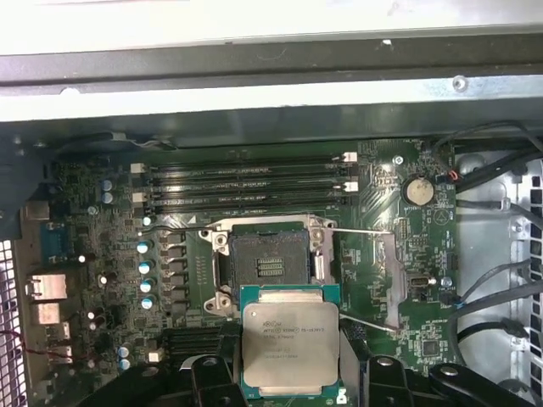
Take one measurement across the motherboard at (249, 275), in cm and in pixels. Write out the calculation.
True size ~ 29.7 cm
Opposite edges: (39, 284), (456, 268)
Size in pixels = sqrt((456 - 39)**2 + (284 - 268)**2) = 417 px
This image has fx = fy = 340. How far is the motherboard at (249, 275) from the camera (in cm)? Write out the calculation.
Distance = focal length * true size / size in pixels = 340 * 29.7 / 417 = 24.2 cm
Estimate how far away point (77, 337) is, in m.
0.246
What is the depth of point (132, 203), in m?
0.238
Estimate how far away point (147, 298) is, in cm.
24.8
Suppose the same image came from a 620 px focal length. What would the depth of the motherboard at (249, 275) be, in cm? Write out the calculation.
Distance = focal length * true size / size in pixels = 620 * 29.7 / 417 = 44.2 cm
